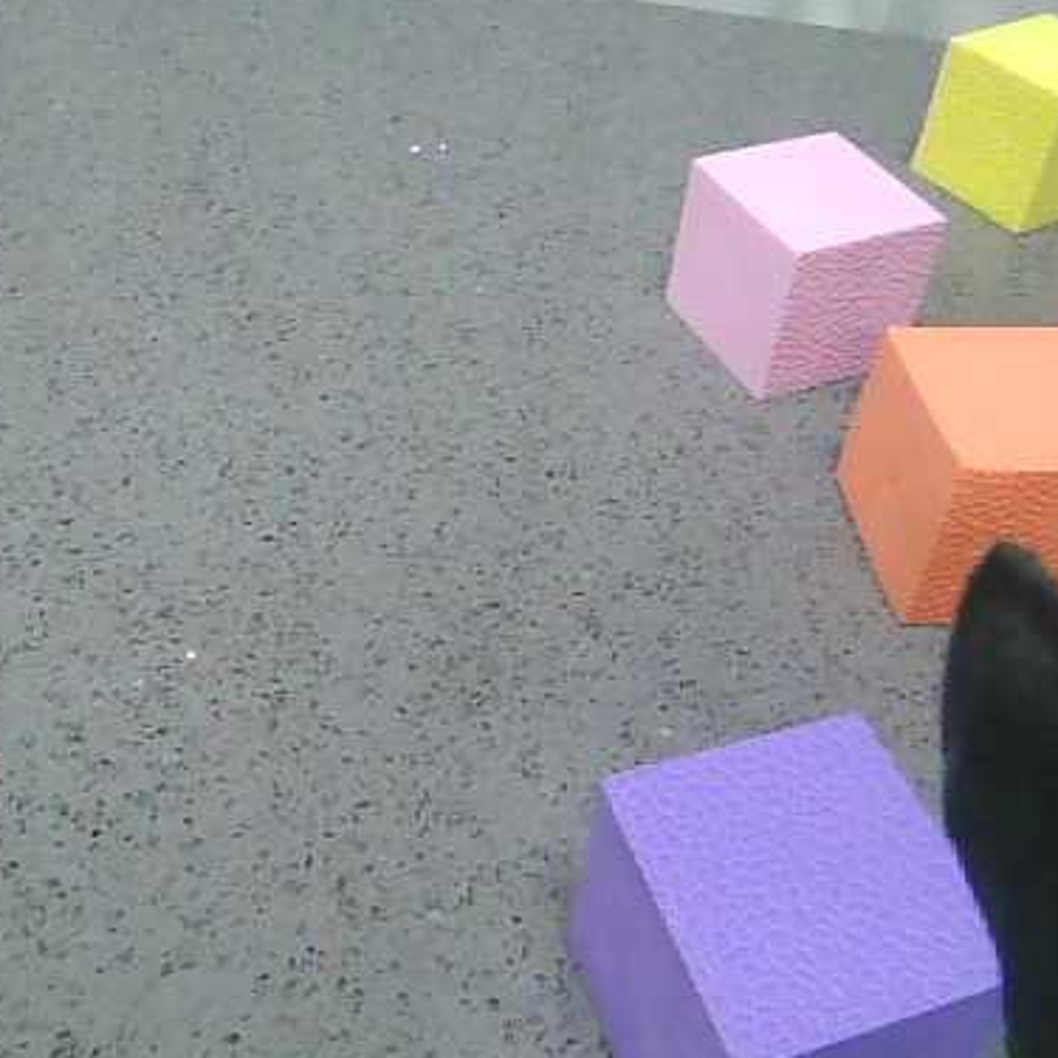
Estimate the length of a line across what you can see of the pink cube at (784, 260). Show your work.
Real size ≈ 8.2 cm
Edge pixels: (708, 342), (876, 163)
Size in the image = √((876 - 708)² + (342 - 163)²) = 245 px
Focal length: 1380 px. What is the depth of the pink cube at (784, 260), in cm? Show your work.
Depth = focal length · real size / size in the image = 1380 · 8.2 / 245 = 46.2 cm
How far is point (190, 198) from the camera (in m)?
0.534
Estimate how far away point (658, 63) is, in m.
0.660
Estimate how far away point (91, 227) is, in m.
0.513
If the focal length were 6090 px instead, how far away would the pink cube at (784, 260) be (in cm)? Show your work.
Depth = focal length · real size / size in the image = 6090 · 8.2 / 245 = 203.8 cm
